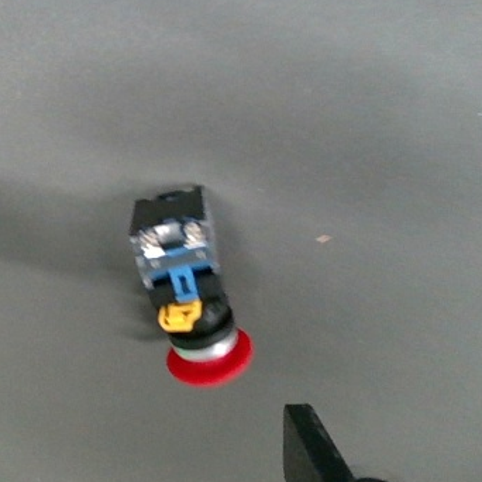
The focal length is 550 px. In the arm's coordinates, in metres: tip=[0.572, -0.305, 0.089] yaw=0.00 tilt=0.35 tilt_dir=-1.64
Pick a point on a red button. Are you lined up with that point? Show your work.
Red button: pixel (185, 295)
Spot straight below the gripper: (142, 289)
Error right in the picture ≈ 0.018 m
Error up in the picture ≈ 0.020 m
Picture right, in the arm's axes = (cos(yaw), sin(yaw)) = (cos(0.00), sin(0.00)) = (1.000, 0.000)
Picture up, in the arm's axes = (-sin(yaw), cos(yaw)) = (0.000, 1.000)
Move = error right * picture right + error up * picture up = 0.018 * (1.000, 0.000) + 0.020 * (0.000, 1.000) = (0.018, 0.020) m
Goal = tip + move = (0.572, -0.305) + (0.018, 0.020) = (0.590, -0.285) m
Length of the move = sqrt(0.018^2 + 0.020^2) = 0.027 m
Lined up (within 0.02 m)? 0.027 >= 0.02, so no
